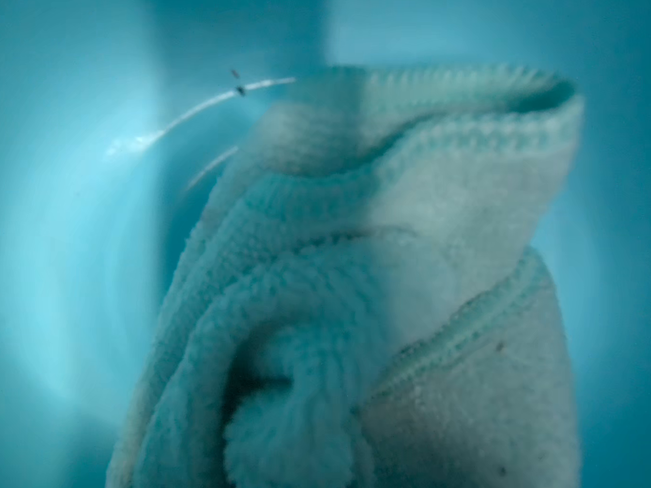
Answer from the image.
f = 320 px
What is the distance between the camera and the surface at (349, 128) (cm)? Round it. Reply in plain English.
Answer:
The surface at (349, 128) lies at roughly 7cm from the camera.
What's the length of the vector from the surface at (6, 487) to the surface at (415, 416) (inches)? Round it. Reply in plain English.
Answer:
The surface at (6, 487) and the surface at (415, 416) sit about 5in from each other.
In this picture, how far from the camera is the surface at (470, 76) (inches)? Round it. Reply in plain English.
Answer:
The camera is separated from the surface at (470, 76) by 3in.
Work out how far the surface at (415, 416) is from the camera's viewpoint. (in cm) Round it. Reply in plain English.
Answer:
The z-distance from the camera to the surface at (415, 416) is 9cm.
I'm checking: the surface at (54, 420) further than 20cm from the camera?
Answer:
nope
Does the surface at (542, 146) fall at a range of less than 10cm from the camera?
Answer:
yep
